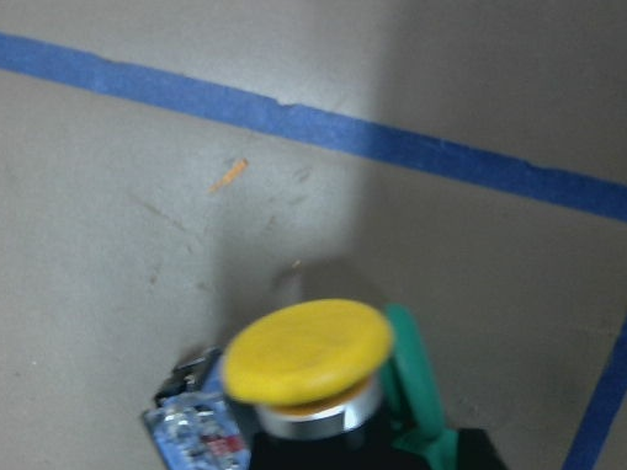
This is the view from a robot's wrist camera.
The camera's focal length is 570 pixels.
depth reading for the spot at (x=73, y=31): 15.8 centimetres
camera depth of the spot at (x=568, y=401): 17.8 centimetres
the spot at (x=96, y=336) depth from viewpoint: 18.0 centimetres
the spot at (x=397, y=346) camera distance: 14.2 centimetres
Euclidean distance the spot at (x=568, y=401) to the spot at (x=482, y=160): 8.3 centimetres
